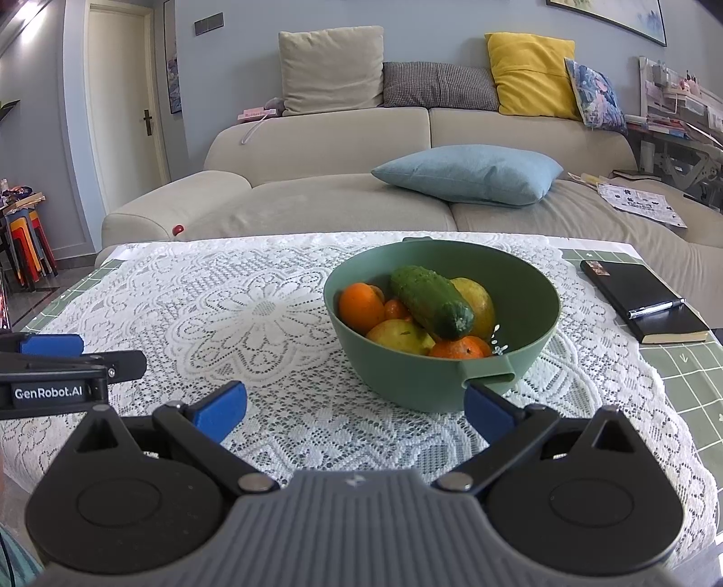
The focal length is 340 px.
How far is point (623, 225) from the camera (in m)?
0.638
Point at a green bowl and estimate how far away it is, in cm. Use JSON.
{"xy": [425, 384], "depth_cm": 21.0}
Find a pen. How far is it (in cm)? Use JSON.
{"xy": [641, 310], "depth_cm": 30.7}
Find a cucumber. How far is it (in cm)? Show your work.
Location: (428, 294)
Opposite edges: (413, 317), (453, 284)
Span in the image = √((453 - 413)² + (317 - 284)²) = 52 px
Physical span ≈ 3.9 cm
Distance from the camera = focal length · physical span / span in the image = 340 · 3.9 / 52 = 25.5 cm
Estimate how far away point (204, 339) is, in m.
0.368
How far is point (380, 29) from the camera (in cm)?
110.1
